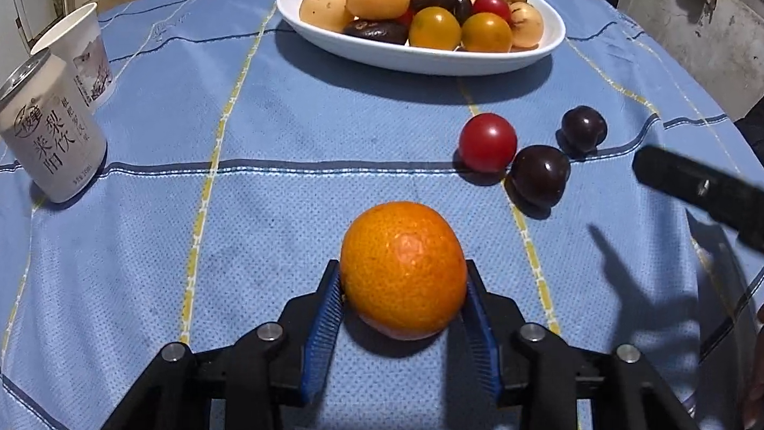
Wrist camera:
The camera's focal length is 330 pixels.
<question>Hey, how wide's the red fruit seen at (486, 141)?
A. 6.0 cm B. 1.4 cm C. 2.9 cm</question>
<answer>C. 2.9 cm</answer>
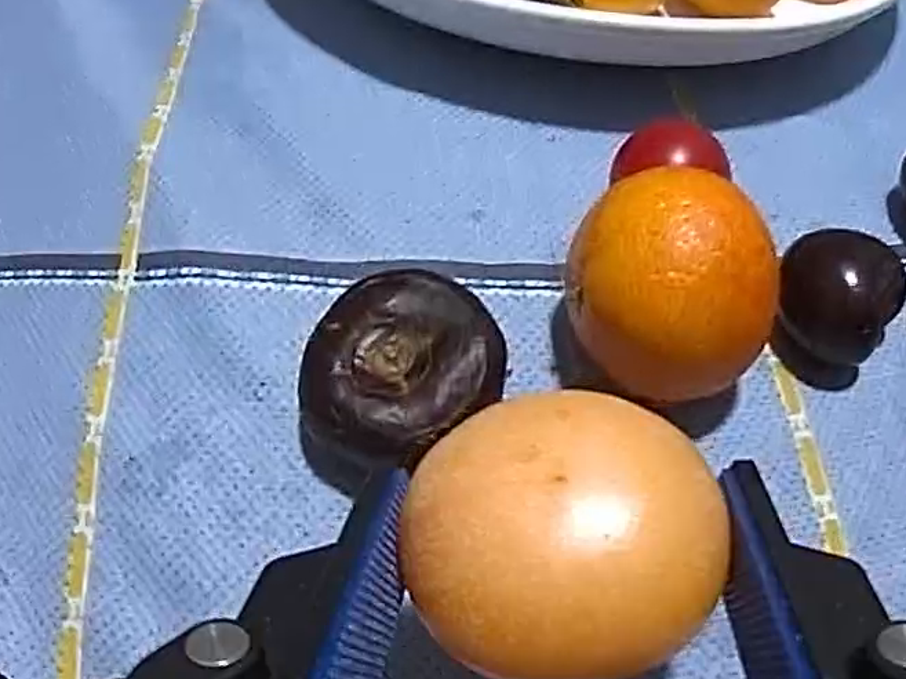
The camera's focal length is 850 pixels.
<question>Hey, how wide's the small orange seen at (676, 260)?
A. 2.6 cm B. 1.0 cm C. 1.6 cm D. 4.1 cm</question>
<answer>D. 4.1 cm</answer>
